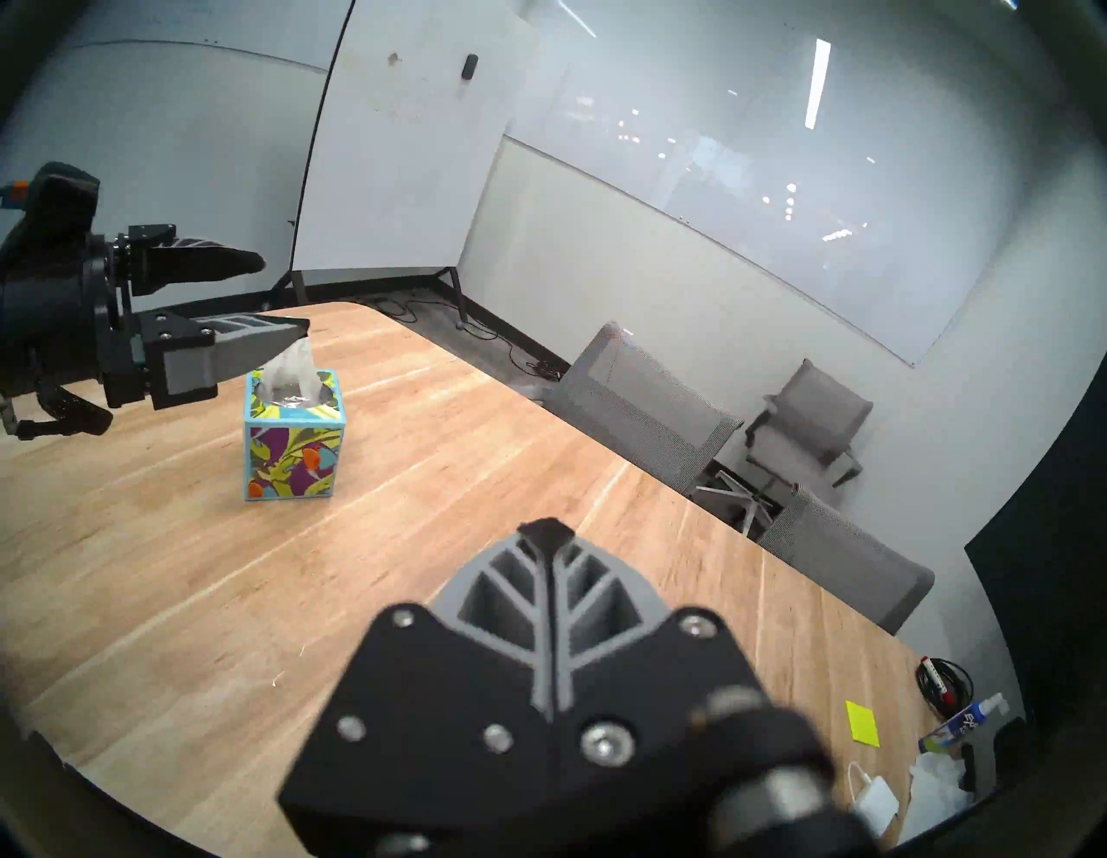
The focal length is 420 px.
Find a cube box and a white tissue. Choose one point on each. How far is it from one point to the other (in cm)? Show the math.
Cube box: pixel (292, 450), depth: about 47.0 cm
White tissue: pixel (292, 369), depth: about 46.8 cm
Offset in the image plane: about 9.5 cm
Depth offset = 47.0 - 46.8 = 0.2 cm
Straight-line distance = sqrt(offset in the image plane^2 + depth offset^2) = sqrt(9.5^2 + 0.2^2) = 9.5 cm
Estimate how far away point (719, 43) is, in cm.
181.8
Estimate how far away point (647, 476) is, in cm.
92.0
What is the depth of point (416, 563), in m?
0.523
